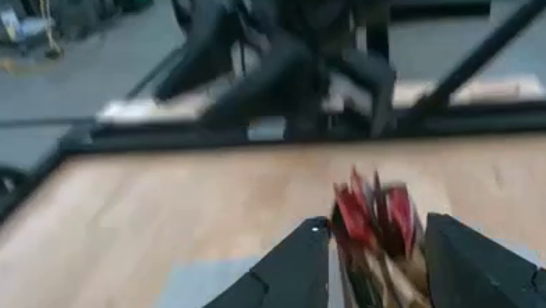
Which of the sachets near (369, 220) and the surface at (289, 20) is at the greater distance from the camera?

sachets near (369, 220)

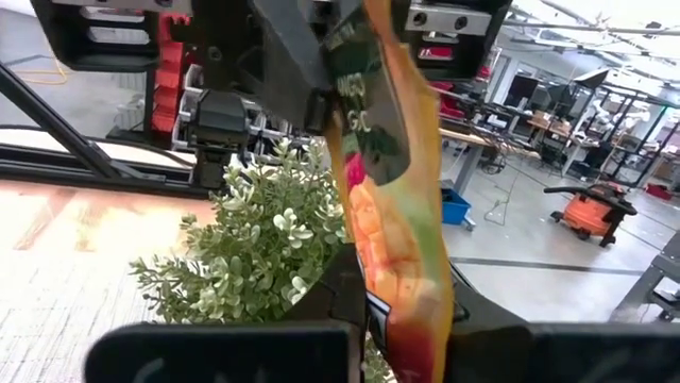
Which of the surface at (458, 230) and the orange tea sachet near (395, 239) is at the greater distance from the camera?

surface at (458, 230)

